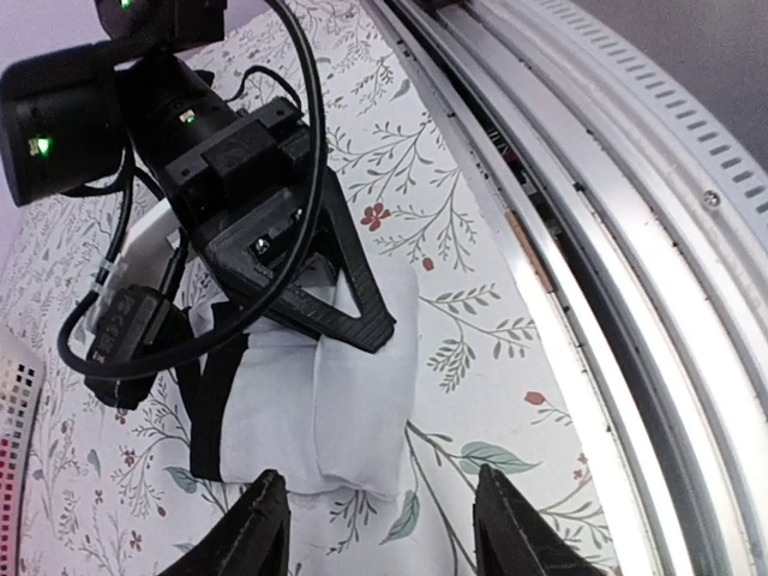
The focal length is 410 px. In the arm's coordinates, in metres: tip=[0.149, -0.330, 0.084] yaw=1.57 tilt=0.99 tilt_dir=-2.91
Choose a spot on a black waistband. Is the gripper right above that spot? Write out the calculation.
Black waistband: at (211, 396)
Where the gripper would land: (443, 487)
Error right in the picture ~ -0.126 m
Error up in the picture ~ 0.045 m
Picture right, in the arm's axes = (cos(yaw), sin(yaw)) = (cos(1.57), sin(1.57)) = (0.001, 1.000)
Picture up, in the arm's axes = (-sin(yaw), cos(yaw)) = (-1.000, 0.001)
Move = error right * picture right + error up * picture up = -0.126 * (0.001, 1.000) + 0.045 * (-1.000, 0.001) = (-0.045, -0.126) m
Goal = tip + move = (0.149, -0.330) + (-0.045, -0.126) = (0.104, -0.456) m
Distance to move = sqrt((-0.045)**2 + (-0.126)**2) = 0.134 m
Lined up (within 0.02 m)? 0.134 >= 0.02, so no
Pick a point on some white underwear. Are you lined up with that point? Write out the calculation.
White underwear: at (324, 396)
Where the gripper would land: (443, 487)
Error right in the picture ~ -0.041 m
Error up in the picture ~ 0.037 m
Picture right, in the arm's axes = (cos(yaw), sin(yaw)) = (cos(1.57), sin(1.57)) = (0.001, 1.000)
Picture up, in the arm's axes = (-sin(yaw), cos(yaw)) = (-1.000, 0.001)
Move = error right * picture right + error up * picture up = -0.041 * (0.001, 1.000) + 0.037 * (-1.000, 0.001) = (-0.037, -0.041) m
Goal = tip + move = (0.149, -0.330) + (-0.037, -0.041) = (0.112, -0.371) m
Distance to move = sqrt((-0.037)**2 + (-0.041)**2) = 0.055 m
Lined up (within 0.02 m)? 0.055 >= 0.02, so no
